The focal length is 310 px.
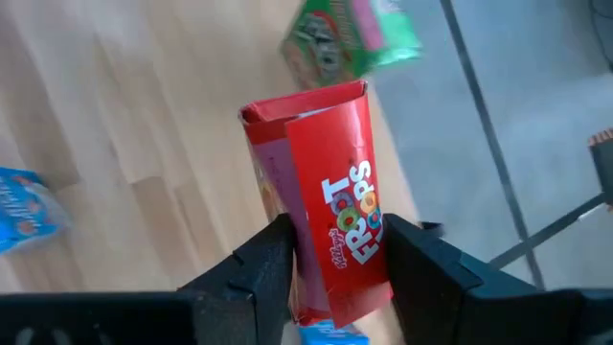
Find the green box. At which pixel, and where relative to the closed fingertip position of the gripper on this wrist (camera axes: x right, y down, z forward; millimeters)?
(350, 38), offset (13, -104, 88)

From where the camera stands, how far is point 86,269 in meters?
0.35

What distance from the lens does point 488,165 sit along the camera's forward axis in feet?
5.67

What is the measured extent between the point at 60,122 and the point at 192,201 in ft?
0.56

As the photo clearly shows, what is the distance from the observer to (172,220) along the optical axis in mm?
387

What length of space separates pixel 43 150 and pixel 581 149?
8.701 feet

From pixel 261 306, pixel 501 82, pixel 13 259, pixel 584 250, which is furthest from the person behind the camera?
pixel 584 250

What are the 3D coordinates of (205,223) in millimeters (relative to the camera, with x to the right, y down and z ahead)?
(-138, 66, 400)

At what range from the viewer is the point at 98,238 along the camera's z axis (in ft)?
1.18

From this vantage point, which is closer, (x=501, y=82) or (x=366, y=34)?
(x=366, y=34)

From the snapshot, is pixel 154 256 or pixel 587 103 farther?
pixel 587 103

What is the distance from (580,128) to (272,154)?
264.8 cm

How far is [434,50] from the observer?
5.447 ft

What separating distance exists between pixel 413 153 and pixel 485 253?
2.271ft

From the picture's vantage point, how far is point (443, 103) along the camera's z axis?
1.65 m

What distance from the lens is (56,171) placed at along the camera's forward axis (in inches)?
13.77

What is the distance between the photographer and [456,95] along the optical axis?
1.69m

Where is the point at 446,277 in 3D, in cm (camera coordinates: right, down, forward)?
(2.8, 2.1, 6.3)
